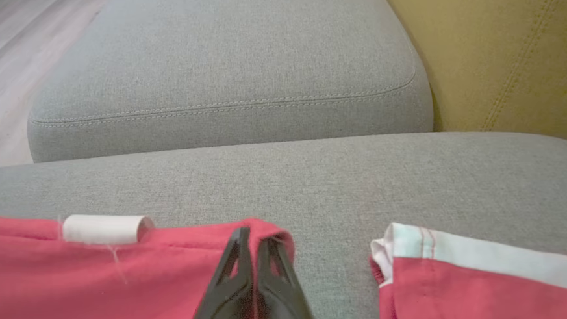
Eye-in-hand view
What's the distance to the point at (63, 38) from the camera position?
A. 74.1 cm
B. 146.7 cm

B.

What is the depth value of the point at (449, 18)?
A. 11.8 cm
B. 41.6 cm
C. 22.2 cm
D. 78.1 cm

B.

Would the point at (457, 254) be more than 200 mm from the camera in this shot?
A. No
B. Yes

A.

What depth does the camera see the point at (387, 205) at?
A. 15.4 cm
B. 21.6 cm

B.

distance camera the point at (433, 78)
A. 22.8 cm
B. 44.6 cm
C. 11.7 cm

B.

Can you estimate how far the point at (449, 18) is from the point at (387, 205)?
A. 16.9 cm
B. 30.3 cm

B.

